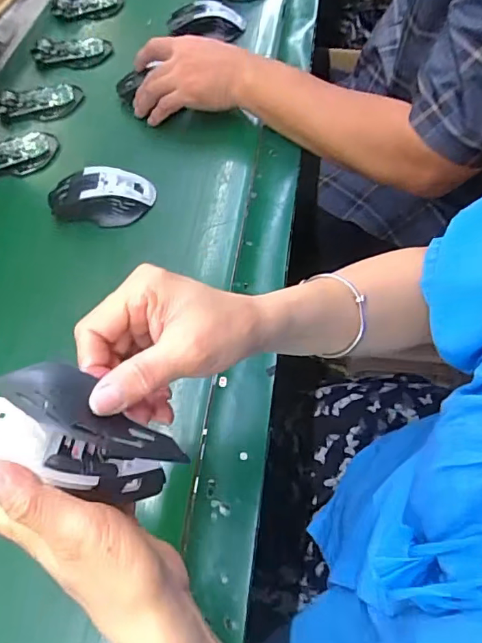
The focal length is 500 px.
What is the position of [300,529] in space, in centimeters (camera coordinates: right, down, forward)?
(7.9, 27.9, 69.8)

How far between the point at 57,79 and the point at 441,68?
1.665ft

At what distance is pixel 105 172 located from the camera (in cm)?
54.0

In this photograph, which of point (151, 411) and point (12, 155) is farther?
point (12, 155)

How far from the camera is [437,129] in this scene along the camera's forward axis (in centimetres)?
50.4

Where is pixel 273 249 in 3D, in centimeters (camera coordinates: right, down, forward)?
(3.3, -7.5, 52.1)

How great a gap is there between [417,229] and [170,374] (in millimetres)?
551

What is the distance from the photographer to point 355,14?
1.259 meters

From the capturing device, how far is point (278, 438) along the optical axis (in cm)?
74.6

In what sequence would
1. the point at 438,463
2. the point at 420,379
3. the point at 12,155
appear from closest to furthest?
1. the point at 438,463
2. the point at 12,155
3. the point at 420,379

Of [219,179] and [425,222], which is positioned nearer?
[219,179]

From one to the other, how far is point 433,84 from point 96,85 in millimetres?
447

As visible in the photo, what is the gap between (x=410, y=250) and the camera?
0.420 m

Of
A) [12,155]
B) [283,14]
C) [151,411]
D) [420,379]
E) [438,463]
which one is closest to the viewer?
[151,411]

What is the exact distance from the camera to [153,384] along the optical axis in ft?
0.827

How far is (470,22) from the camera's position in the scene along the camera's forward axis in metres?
0.450

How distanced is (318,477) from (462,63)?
19.29 inches

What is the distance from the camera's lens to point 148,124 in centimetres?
63.7

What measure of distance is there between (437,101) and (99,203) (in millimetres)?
358

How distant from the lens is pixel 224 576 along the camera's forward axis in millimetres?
368

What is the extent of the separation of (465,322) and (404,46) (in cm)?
40.9

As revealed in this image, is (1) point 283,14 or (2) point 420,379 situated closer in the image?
(2) point 420,379

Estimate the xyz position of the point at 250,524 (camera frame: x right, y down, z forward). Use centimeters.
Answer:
(0.7, 15.2, 38.9)
